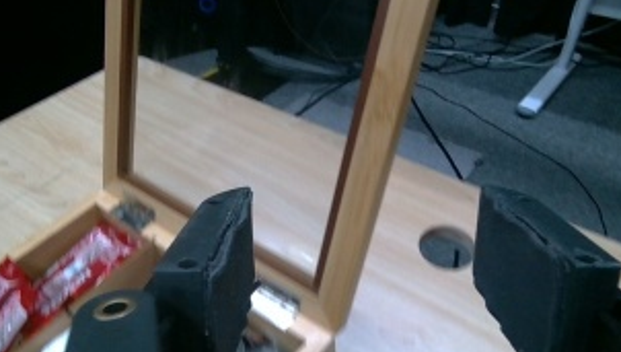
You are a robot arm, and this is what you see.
viewer distance to the spot at pixel (482, 13):
2.03 m
the spot at pixel (375, 101) or the spot at pixel (490, 101) nearer camera:
the spot at pixel (375, 101)
closest between the spot at pixel (379, 287) and the spot at pixel (545, 112):
the spot at pixel (379, 287)
farther from viewpoint the spot at pixel (35, 180) vs the spot at pixel (611, 114):
the spot at pixel (611, 114)
the spot at pixel (490, 101) ↔ the spot at pixel (375, 101) distance:
1.58 m
